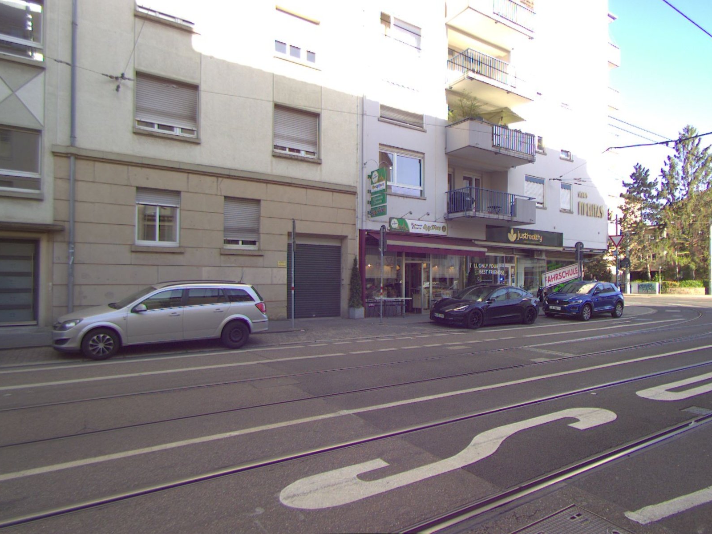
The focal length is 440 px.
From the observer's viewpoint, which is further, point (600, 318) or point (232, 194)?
point (600, 318)

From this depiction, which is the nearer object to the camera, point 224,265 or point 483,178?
point 224,265

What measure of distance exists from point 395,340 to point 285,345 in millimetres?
2798

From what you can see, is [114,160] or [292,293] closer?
[114,160]

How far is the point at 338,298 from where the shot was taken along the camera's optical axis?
1662 cm

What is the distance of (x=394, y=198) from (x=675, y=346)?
10928 mm

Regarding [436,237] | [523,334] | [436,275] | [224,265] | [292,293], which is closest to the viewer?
[523,334]

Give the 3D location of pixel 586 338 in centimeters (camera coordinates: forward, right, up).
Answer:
(1029, 554, -166)

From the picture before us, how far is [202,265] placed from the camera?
45.3ft

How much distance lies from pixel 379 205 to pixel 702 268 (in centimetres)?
5640

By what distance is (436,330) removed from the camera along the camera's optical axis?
13.0m

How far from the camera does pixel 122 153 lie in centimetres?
1262

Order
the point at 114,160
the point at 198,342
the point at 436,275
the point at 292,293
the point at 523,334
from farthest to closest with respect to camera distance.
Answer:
the point at 436,275, the point at 292,293, the point at 114,160, the point at 523,334, the point at 198,342

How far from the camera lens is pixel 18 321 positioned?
11.9 metres

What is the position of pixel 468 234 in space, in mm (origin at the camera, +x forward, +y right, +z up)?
(19868, 5155, 1439)

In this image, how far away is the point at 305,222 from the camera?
15.6 meters

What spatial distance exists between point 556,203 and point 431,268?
880cm

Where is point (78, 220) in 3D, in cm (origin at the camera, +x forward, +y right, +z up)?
(1217, -747, 121)

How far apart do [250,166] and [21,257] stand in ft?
21.9

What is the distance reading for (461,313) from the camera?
14.5 m

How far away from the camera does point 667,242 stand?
63.0 metres

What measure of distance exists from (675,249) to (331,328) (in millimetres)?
56403

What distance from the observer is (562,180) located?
23604 mm
